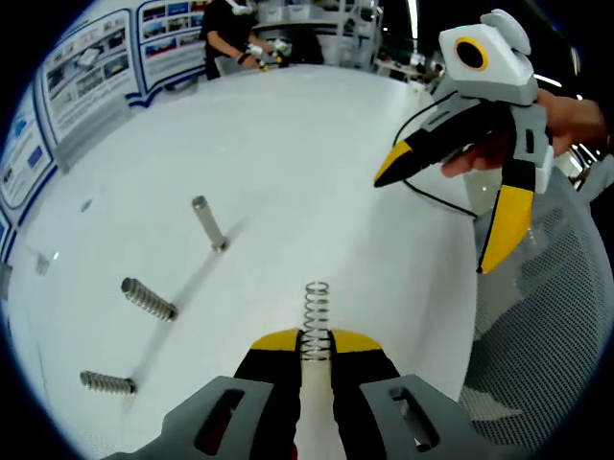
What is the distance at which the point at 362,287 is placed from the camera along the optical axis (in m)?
0.157

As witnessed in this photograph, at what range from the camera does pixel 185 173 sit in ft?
0.786

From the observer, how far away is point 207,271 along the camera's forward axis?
0.517 ft

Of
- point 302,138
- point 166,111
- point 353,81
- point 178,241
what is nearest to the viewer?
point 178,241

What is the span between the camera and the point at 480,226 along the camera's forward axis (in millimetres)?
202

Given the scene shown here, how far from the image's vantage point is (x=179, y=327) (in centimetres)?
12.6

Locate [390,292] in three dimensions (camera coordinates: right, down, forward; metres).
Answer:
(0.066, 0.048, 0.154)

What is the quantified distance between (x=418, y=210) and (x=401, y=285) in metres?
0.103

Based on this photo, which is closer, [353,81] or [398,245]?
[398,245]

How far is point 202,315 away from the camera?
0.442 feet

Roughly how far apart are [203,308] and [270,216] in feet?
0.349

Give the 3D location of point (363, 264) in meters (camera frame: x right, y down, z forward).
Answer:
(0.045, 0.026, 0.169)

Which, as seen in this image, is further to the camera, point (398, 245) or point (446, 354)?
point (398, 245)

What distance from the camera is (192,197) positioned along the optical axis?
21.0 centimetres

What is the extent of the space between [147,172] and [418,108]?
0.770 metres

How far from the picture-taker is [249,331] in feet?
0.432

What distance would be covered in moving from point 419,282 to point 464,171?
0.368ft
